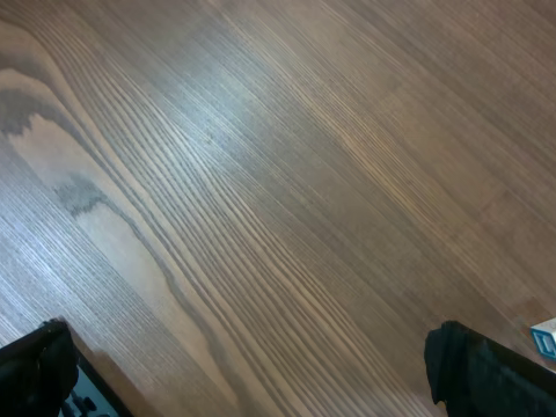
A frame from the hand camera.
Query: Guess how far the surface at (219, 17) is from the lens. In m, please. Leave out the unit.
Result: 0.436
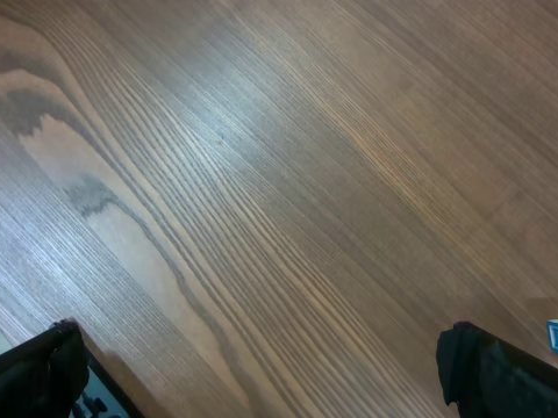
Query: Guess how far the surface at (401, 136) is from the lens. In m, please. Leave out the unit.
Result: 0.421
